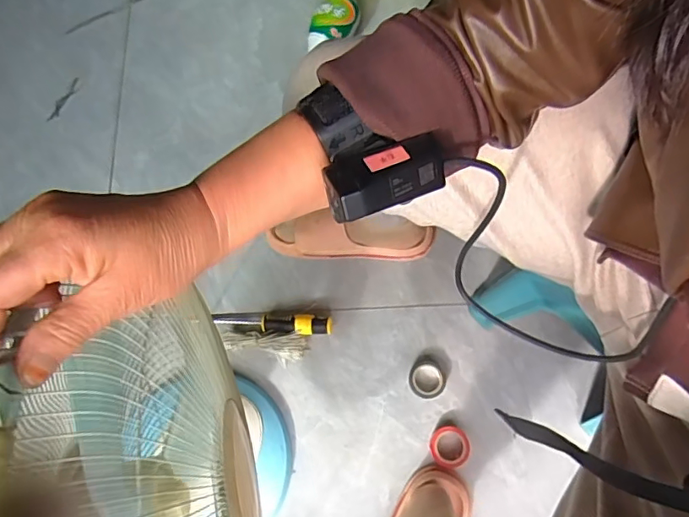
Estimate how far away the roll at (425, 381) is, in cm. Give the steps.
Opposite edges: (427, 359), (427, 399)
True size ≈ 5.9 cm
Size in pixels = 399 - 359 = 40 px
Focal length ≈ 530 px
Depth = focal length * true size / size in pixels = 530 * 5.9 / 40 = 78.2 cm
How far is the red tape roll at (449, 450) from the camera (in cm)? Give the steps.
Opposite edges: (450, 424), (450, 468)
True size ≈ 6.3 cm
Size in pixels = 468 - 424 = 44 px
Depth = focal length * true size / size in pixels = 530 * 6.3 / 44 = 75.9 cm
